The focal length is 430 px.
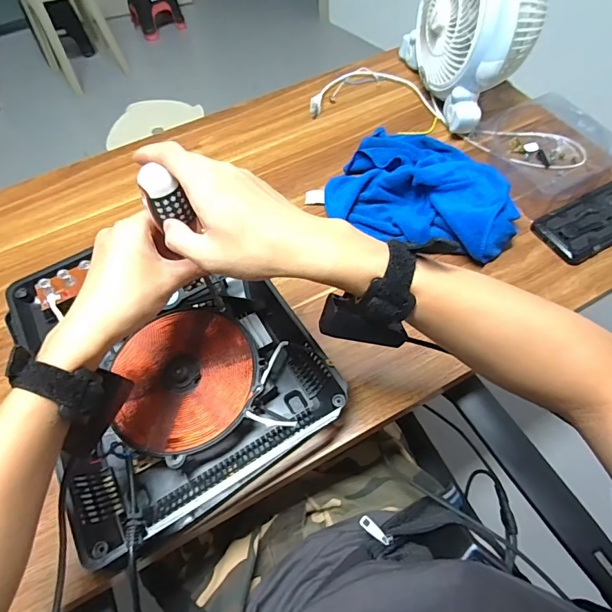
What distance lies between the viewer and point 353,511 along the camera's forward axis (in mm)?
554

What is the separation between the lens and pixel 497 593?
1.167 ft

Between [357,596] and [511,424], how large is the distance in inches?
11.31

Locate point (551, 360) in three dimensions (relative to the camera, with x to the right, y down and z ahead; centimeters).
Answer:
(17.1, 3.8, 29.9)

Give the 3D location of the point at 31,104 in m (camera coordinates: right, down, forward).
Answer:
(-1.312, -0.963, 2.053)

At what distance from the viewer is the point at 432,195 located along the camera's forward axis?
1.919 feet

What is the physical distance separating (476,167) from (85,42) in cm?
245.2

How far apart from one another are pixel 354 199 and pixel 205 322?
286 millimetres

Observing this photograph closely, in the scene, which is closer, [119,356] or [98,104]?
[119,356]

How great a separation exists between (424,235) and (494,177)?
135 millimetres

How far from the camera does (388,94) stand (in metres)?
0.770

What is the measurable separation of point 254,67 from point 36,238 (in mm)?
2221

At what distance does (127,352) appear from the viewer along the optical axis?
0.464 metres

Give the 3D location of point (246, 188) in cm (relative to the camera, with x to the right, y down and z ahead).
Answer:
(-4.3, -8.5, 30.9)

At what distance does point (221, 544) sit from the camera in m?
0.532

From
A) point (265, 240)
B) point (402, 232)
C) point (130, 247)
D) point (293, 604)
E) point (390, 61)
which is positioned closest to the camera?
point (265, 240)

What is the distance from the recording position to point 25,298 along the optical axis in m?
0.513

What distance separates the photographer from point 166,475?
433mm

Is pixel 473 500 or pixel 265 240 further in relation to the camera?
pixel 473 500

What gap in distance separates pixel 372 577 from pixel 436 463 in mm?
342

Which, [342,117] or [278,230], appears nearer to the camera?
[278,230]

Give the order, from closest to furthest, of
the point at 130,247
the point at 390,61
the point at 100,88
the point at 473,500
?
the point at 130,247, the point at 473,500, the point at 390,61, the point at 100,88

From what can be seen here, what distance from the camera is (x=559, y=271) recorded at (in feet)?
1.825
